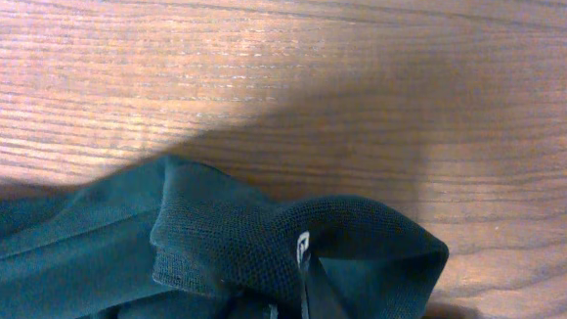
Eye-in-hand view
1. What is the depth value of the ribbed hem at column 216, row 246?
4in
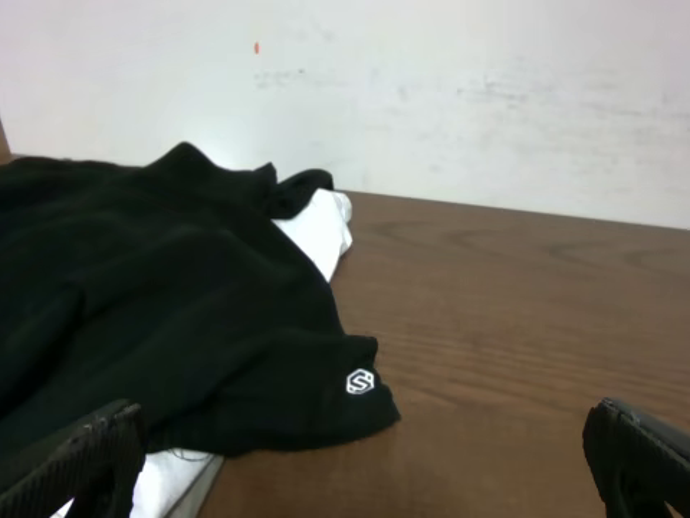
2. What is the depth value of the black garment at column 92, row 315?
12in
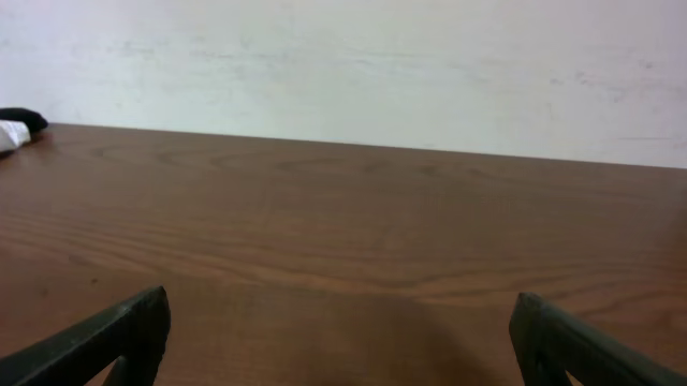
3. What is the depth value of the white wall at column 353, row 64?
22in
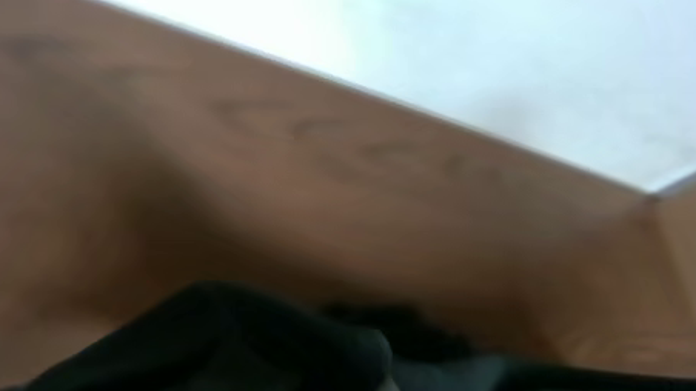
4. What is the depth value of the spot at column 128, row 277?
17in
